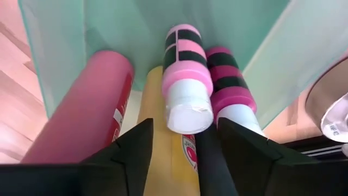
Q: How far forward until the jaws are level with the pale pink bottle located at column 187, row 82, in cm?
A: Around 0.9 cm.
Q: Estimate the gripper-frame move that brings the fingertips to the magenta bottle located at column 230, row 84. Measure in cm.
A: 3.2 cm to the right, 1.9 cm up, 2.9 cm forward.
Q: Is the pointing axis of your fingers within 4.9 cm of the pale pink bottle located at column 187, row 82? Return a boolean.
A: True
